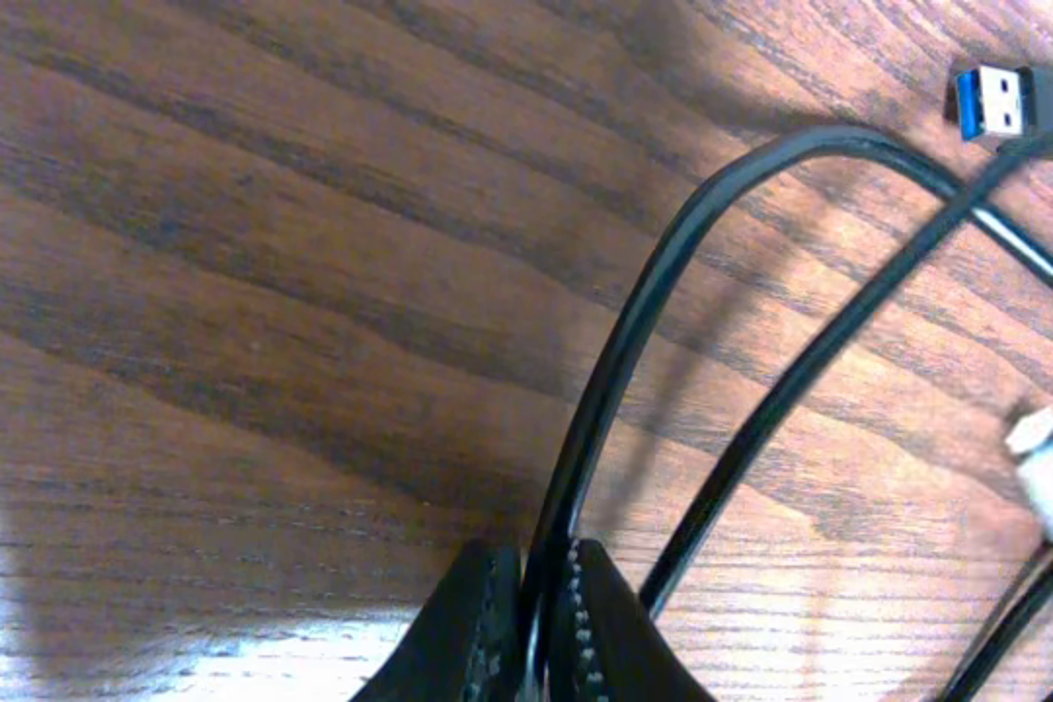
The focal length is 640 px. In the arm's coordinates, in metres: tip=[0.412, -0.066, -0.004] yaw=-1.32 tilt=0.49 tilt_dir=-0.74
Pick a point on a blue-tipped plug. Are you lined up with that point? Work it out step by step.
Blue-tipped plug: pixel (995, 98)
Spot straight below the gripper: (528, 575)
Gap right in the picture ≈ 0.093 m
Gap up in the picture ≈ 0.076 m
Picture right, in the arm's axes = (cos(yaw), sin(yaw)) = (cos(-1.32), sin(-1.32)) = (0.248, -0.969)
Picture up, in the arm's axes = (-sin(yaw), cos(yaw)) = (0.969, 0.248)
Move = gap right * picture right + gap up * picture up = 0.093 * (0.248, -0.969) + 0.076 * (0.969, 0.248) = (0.097, -0.071) m
Target = tip + move = (0.412, -0.066) + (0.097, -0.071) = (0.509, -0.137) m
Distance to move = sqrt(0.097^2 + (-0.071)^2) = 0.120 m
Lined up (within 0.02 m)? 0.120 >= 0.02, so no
